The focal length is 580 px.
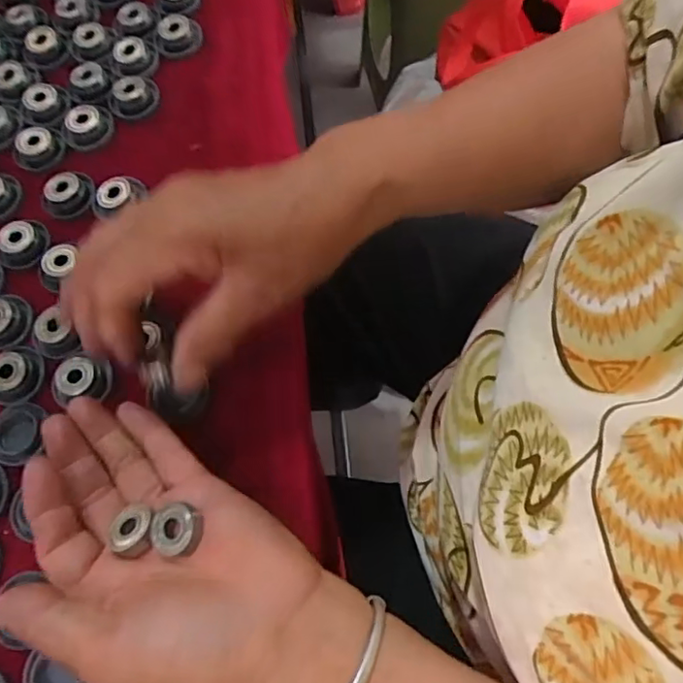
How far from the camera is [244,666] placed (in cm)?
19.9

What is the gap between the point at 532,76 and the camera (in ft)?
0.943

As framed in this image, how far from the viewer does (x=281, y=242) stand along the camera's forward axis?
23.3 cm

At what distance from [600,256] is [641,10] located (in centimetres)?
13.7

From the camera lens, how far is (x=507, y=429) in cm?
25.0

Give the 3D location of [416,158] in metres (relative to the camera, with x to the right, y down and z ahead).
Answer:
(0.033, -0.081, 0.256)

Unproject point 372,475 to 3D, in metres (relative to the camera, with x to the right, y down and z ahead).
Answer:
(0.057, 0.252, 1.081)

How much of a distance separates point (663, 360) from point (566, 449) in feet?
0.155

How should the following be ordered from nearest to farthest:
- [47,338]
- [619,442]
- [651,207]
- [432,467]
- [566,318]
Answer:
[619,442]
[651,207]
[566,318]
[47,338]
[432,467]

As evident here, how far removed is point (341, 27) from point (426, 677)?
1530mm

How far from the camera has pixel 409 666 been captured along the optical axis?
0.732ft

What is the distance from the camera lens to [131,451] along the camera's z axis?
0.275m

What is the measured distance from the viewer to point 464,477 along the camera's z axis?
0.934 ft

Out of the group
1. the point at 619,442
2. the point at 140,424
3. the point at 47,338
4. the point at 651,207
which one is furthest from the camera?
the point at 47,338

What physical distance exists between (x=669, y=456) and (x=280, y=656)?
0.480 ft

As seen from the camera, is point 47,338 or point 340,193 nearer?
point 340,193

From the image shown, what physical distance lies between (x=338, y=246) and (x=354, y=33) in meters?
1.421

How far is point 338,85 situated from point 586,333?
1270mm

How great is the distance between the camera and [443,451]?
12.80 inches

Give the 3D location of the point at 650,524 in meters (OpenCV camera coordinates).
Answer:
(0.097, 0.057, 0.180)

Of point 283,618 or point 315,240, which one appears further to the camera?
point 315,240

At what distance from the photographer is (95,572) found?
242 millimetres

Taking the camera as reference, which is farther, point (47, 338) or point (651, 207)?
point (47, 338)
